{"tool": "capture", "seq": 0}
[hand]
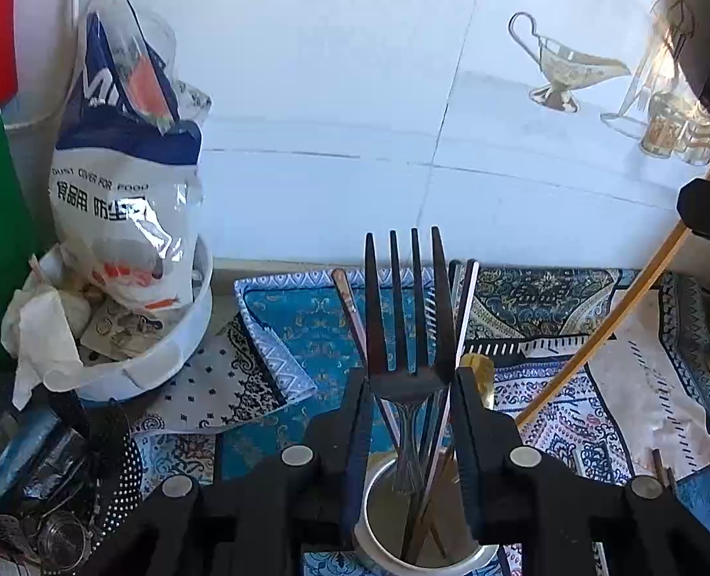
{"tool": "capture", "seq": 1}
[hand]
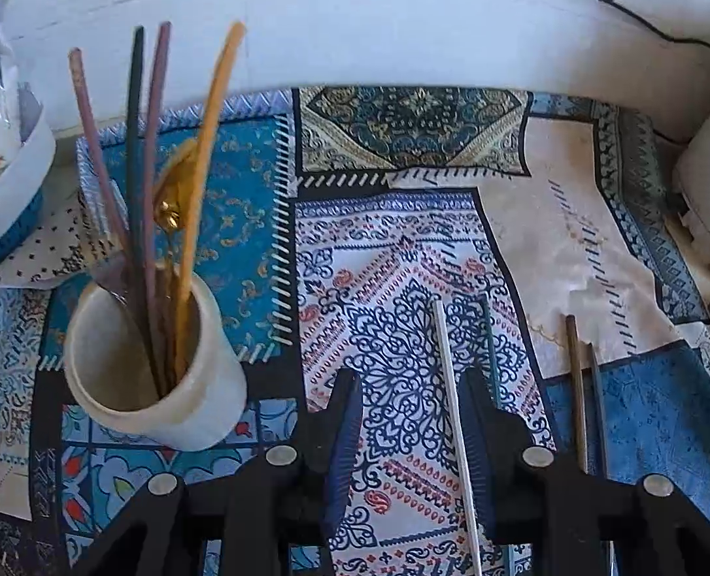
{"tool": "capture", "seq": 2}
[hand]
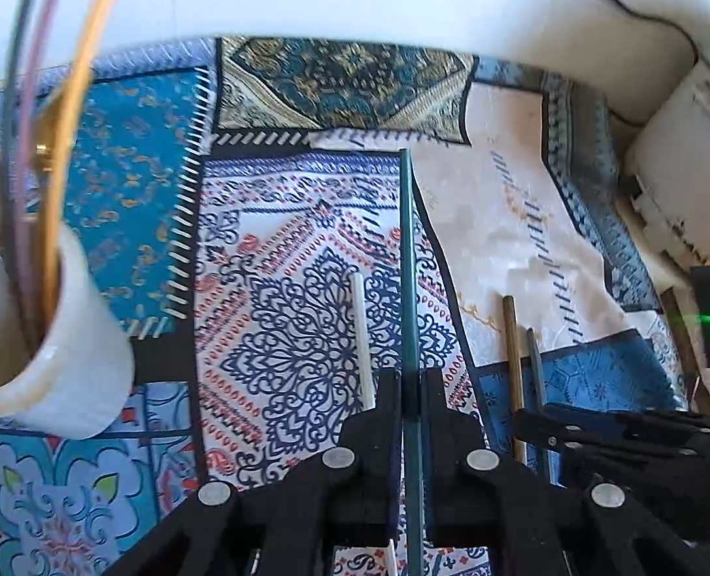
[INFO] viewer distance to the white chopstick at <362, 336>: 24.6 centimeters.
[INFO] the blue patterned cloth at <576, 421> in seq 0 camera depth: 36.5 centimeters.
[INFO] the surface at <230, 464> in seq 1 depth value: 23.5 centimeters.
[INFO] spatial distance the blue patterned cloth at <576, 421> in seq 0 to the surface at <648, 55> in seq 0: 38.7 centimeters.
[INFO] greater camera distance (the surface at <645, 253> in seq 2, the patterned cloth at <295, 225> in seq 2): The surface at <645, 253> in seq 2.
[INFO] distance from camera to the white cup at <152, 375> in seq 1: 23.1 centimeters.
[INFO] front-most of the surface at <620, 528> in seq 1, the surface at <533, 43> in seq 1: The surface at <620, 528> in seq 1.
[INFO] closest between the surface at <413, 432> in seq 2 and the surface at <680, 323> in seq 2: The surface at <413, 432> in seq 2.
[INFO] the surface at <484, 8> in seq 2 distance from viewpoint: 29.2 centimeters.
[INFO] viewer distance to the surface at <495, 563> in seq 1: 20.4 centimeters.
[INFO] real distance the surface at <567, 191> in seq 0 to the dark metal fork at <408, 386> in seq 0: 35.0 centimeters.
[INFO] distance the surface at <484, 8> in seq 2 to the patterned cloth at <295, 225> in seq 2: 26.5 centimeters.
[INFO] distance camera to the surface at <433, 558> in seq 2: 18.8 centimeters.
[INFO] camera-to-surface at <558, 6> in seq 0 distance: 24.0 centimeters.
